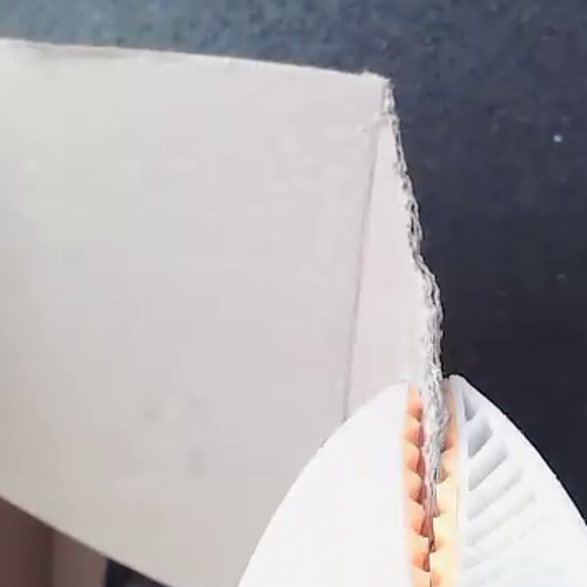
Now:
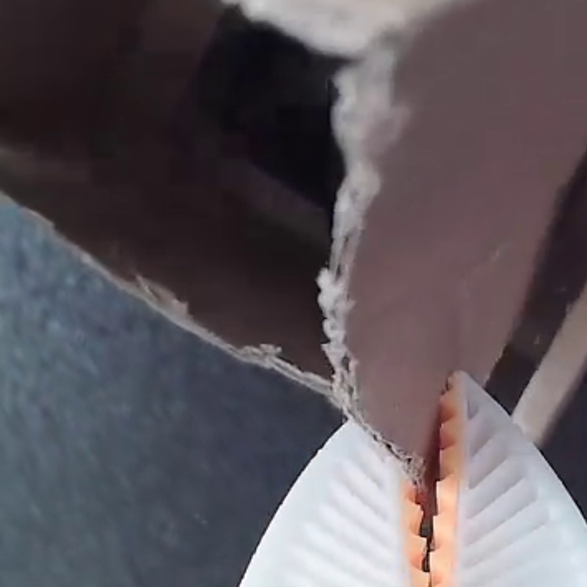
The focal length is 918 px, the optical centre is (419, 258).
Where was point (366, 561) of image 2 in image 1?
moved
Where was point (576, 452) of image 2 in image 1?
out of view
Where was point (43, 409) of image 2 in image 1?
out of view
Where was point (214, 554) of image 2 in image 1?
out of view
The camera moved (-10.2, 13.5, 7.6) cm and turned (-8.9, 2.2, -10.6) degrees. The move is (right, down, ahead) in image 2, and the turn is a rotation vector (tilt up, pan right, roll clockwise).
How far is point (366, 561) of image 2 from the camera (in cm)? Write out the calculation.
In image 1: it moved, so can't triangulate
Depth ≈ 11.5 cm
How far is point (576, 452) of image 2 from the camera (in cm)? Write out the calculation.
In image 1: out of view, so can't triangulate
Depth ≈ 23.3 cm
